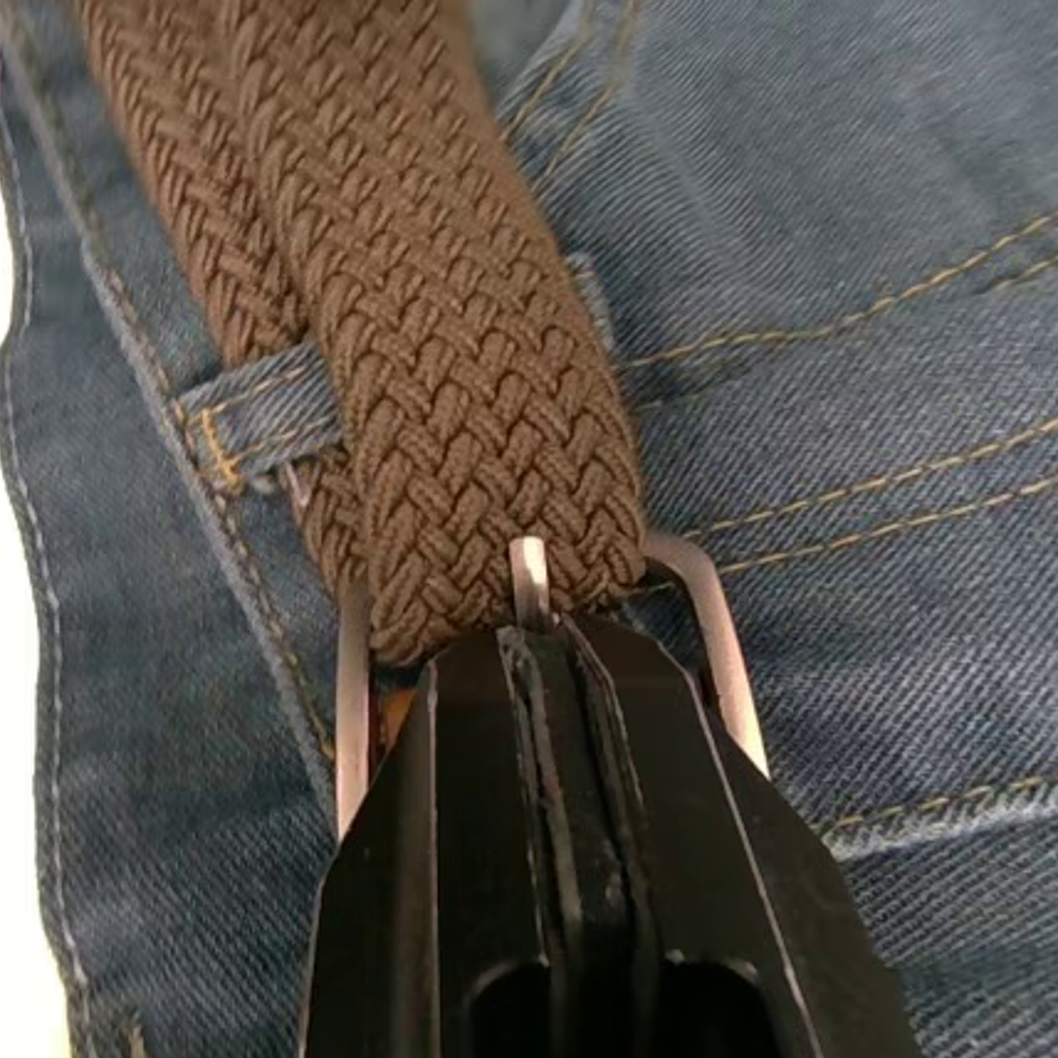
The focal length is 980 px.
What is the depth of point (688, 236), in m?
0.137
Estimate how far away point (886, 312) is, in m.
0.125
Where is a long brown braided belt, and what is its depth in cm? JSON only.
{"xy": [342, 198], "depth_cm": 10.3}
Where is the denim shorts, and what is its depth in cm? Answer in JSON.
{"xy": [918, 260], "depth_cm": 13.0}
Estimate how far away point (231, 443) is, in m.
0.113
